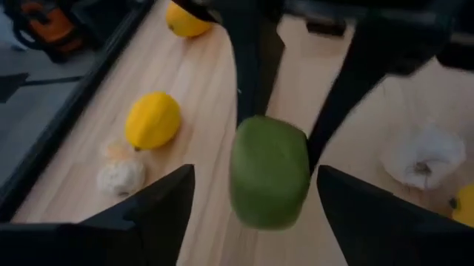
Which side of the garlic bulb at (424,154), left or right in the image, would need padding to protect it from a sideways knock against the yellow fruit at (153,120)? Left.
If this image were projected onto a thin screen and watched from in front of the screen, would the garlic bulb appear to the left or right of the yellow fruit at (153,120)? Right.
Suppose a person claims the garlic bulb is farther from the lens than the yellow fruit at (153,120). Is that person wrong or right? Wrong.
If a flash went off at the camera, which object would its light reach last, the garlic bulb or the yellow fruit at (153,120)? The yellow fruit.
